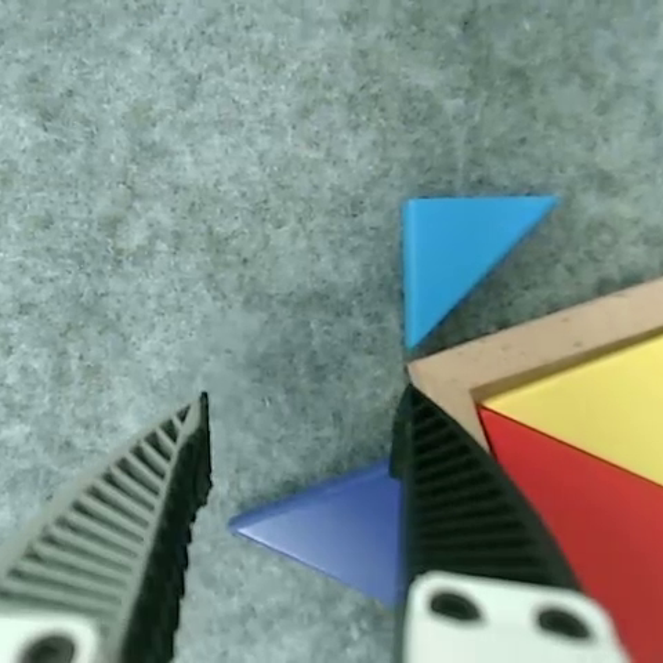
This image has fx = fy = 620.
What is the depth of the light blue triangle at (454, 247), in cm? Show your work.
Actual size: about 2.5 cm
Edges: (407, 201), (484, 276)
Size in the image = sqrt((484 - 407)^2 + (276 - 201)^2) = 107 px
Distance from the camera = focal length * actual size / size in the image = 620 * 2.5 / 107 = 14.5 cm
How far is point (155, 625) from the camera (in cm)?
8.7
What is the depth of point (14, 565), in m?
0.09
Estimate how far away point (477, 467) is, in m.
0.10
